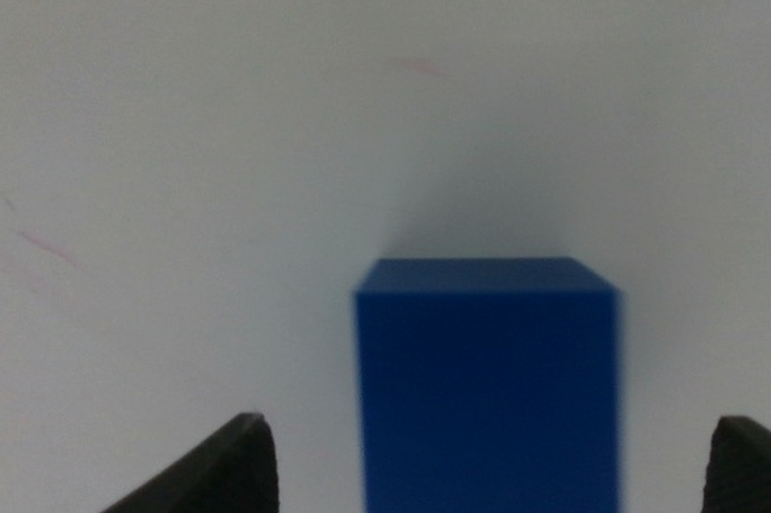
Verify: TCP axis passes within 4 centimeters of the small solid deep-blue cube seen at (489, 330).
yes

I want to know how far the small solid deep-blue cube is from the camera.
Roughly 12.9 centimeters from the viewpoint.

